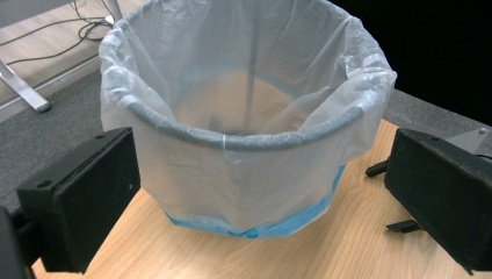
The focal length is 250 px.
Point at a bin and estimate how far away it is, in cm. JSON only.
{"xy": [248, 83], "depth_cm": 38.9}
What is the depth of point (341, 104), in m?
0.199
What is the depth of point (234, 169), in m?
0.166
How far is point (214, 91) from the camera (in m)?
0.390
